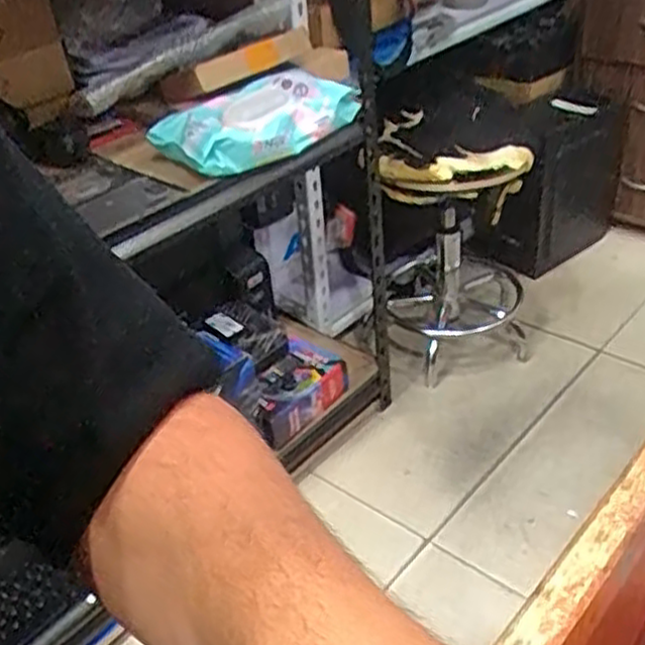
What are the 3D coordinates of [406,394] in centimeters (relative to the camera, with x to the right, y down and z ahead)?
(17.3, 14.8, 157.6)

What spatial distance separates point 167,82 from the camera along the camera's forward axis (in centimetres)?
110.3

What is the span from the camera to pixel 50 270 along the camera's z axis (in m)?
0.27

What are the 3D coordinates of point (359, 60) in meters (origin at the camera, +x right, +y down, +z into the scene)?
(0.060, -0.419, 1.230)

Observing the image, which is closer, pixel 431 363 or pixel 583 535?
pixel 583 535

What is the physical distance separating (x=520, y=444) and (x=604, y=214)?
86.7 centimetres

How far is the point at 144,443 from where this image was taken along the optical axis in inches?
11.55

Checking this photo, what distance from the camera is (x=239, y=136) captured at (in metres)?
0.99

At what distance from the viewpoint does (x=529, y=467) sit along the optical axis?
137.3 centimetres

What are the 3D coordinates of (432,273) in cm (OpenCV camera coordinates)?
(25.1, -11.3, 174.4)

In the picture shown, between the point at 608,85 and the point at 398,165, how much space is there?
104.1 cm

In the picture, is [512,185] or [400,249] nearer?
[512,185]

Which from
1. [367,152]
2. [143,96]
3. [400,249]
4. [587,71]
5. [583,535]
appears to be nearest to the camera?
[583,535]

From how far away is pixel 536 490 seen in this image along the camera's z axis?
4.403ft

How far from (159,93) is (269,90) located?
0.15 meters

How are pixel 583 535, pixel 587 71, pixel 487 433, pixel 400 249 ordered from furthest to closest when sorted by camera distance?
pixel 587 71 > pixel 400 249 > pixel 487 433 > pixel 583 535

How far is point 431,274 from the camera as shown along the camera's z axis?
1750mm

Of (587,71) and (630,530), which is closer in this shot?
(630,530)

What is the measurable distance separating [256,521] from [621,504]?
0.494ft

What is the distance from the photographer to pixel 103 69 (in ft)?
3.74

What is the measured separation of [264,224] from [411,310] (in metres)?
0.40

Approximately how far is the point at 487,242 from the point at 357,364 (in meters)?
0.61

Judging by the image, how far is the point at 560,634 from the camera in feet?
0.83
